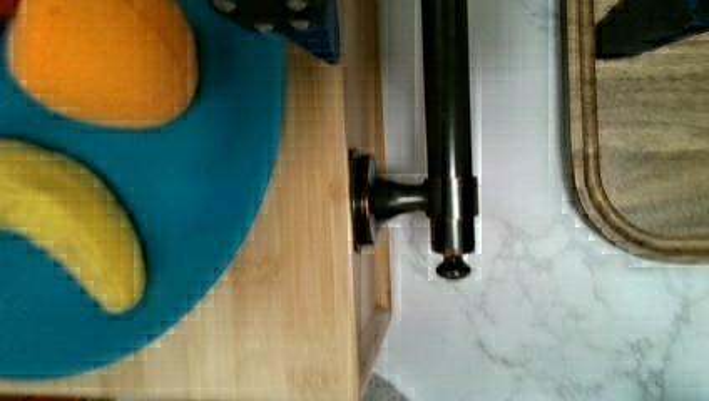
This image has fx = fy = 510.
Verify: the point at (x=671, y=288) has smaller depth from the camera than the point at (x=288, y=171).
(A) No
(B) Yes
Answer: (A) No
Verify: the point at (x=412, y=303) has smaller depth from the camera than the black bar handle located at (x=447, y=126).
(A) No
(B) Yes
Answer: (A) No
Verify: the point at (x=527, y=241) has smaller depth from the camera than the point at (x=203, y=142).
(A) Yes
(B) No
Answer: (B) No
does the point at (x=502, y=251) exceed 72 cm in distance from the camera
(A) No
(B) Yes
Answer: (A) No
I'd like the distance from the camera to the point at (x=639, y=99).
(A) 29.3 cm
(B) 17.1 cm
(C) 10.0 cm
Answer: (A) 29.3 cm
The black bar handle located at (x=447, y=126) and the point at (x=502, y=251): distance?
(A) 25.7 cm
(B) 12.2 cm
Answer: (B) 12.2 cm
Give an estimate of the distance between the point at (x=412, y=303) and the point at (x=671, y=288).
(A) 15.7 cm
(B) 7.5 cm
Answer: (A) 15.7 cm
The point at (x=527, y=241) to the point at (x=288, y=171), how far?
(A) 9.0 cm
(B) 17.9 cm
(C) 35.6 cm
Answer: (B) 17.9 cm
